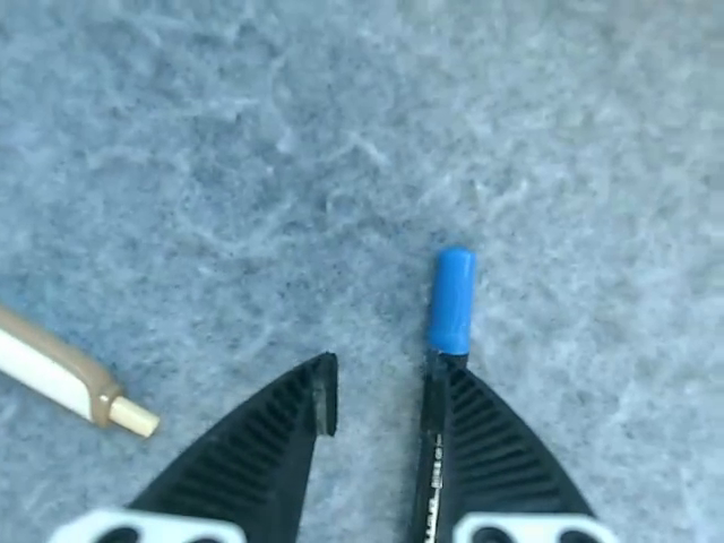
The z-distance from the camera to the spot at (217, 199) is 12.6 centimetres.
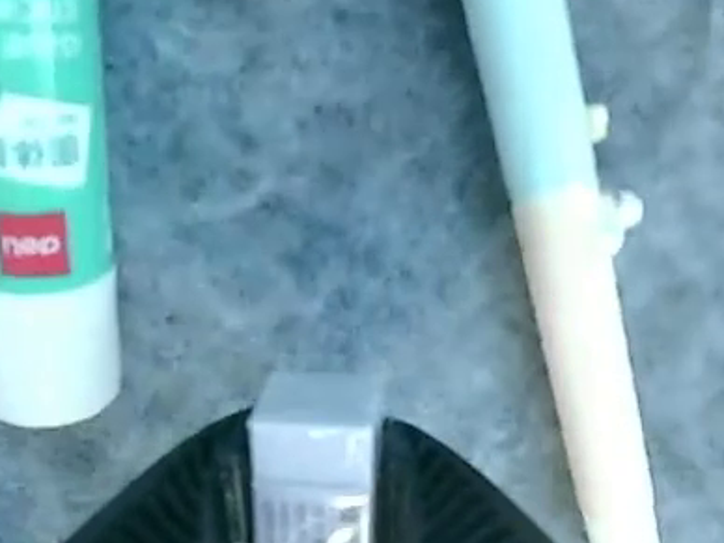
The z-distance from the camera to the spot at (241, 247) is 12.7 centimetres.
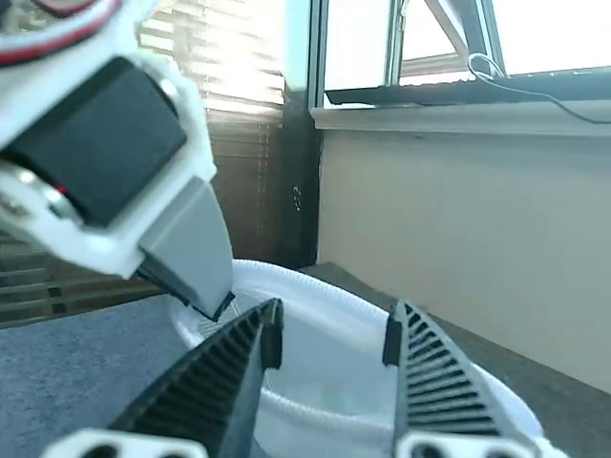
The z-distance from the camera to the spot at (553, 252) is 41.6 centimetres.
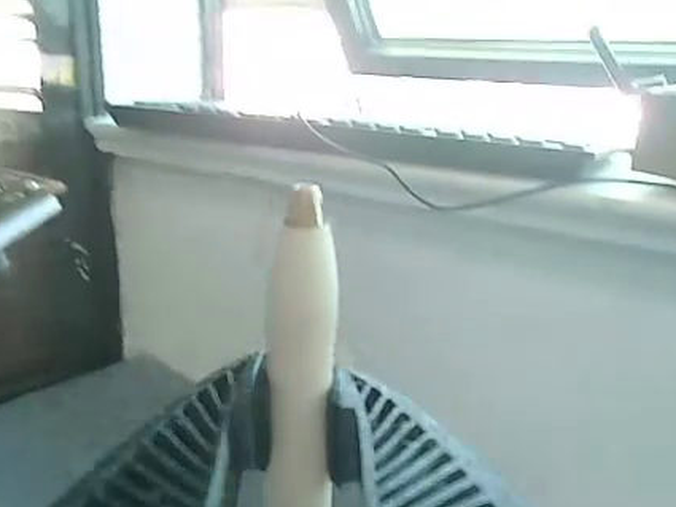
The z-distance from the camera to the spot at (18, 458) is 63.3 centimetres.
